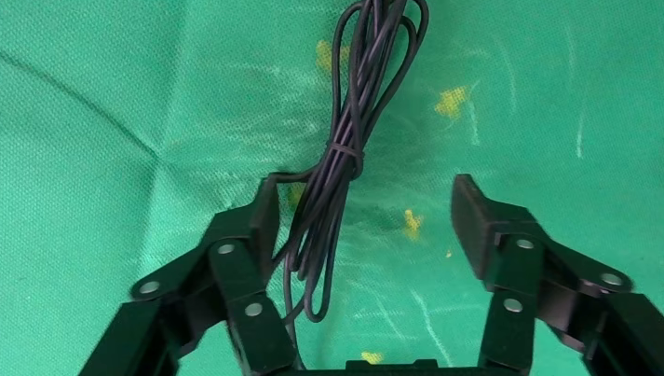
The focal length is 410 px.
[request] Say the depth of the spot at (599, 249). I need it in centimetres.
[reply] 22.5 centimetres
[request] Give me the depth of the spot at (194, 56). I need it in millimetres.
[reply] 163 millimetres
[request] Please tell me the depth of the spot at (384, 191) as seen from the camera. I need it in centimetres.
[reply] 19.5 centimetres
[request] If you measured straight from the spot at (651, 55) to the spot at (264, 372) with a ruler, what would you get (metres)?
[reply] 0.228 metres
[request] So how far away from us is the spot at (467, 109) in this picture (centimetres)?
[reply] 18.8 centimetres
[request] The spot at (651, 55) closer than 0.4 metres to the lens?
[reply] yes
